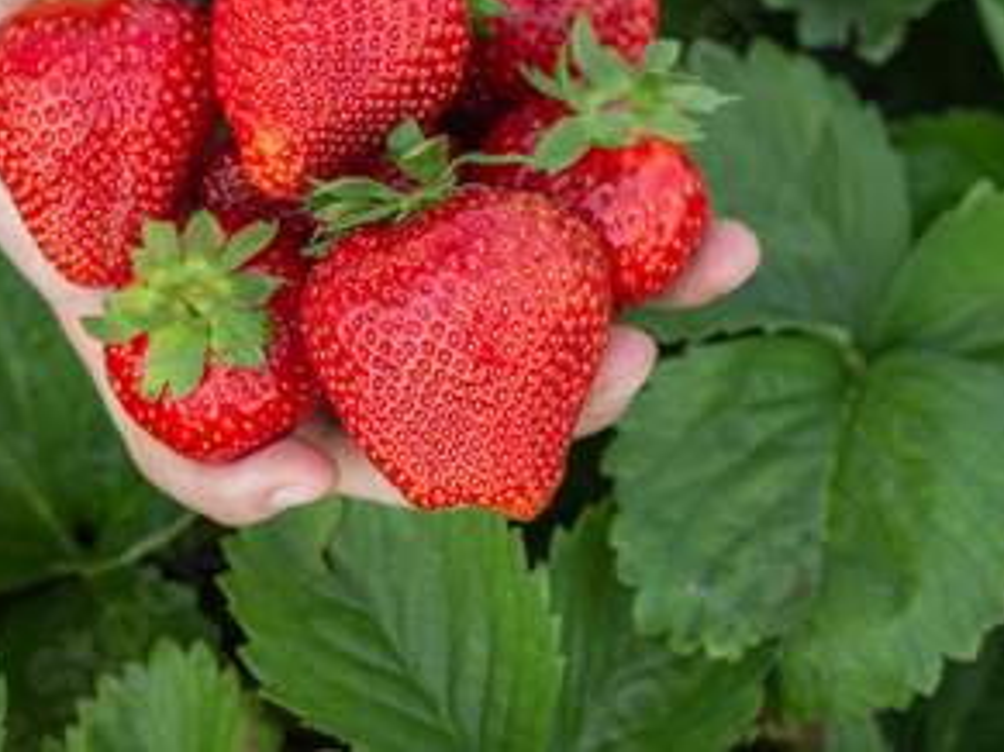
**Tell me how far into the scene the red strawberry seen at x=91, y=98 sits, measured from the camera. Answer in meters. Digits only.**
0.348

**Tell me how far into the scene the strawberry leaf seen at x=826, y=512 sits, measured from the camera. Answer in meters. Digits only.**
0.404

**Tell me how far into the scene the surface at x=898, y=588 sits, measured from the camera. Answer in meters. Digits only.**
0.395

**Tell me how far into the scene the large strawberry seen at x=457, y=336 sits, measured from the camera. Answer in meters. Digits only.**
0.336

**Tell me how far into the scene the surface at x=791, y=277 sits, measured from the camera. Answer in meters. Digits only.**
0.431

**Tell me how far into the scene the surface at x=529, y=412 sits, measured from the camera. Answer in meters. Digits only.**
0.344

